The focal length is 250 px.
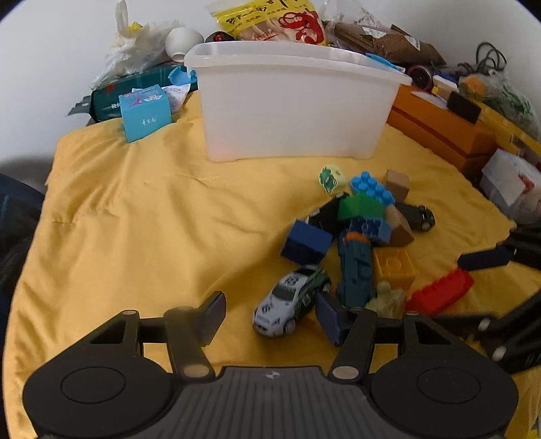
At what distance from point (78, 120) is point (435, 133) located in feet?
2.537

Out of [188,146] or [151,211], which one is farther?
[188,146]

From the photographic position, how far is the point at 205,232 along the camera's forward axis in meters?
0.209

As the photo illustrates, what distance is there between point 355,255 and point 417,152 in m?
0.291

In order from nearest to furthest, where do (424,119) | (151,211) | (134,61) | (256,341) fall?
(256,341)
(151,211)
(424,119)
(134,61)

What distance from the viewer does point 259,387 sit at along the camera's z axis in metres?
0.055

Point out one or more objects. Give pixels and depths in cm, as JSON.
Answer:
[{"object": "white bin", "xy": [298, 111], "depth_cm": 25.9}, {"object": "white toy car", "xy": [291, 301], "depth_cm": 14.8}, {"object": "yellow cloth", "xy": [135, 236], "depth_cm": 20.0}]

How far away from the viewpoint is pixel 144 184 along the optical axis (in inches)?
9.79

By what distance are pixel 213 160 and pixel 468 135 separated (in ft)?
1.318

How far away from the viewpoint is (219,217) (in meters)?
0.224

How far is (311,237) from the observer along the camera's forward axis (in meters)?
0.180

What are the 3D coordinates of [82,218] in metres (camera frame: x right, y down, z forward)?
(-0.193, -0.022, 0.206)

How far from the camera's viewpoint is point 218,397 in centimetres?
5.0

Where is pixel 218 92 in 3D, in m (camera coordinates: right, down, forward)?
(-0.054, -0.153, 0.227)

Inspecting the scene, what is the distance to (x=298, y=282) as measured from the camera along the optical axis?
15.9cm

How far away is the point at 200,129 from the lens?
0.343 metres

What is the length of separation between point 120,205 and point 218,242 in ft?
0.398

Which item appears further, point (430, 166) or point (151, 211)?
point (430, 166)
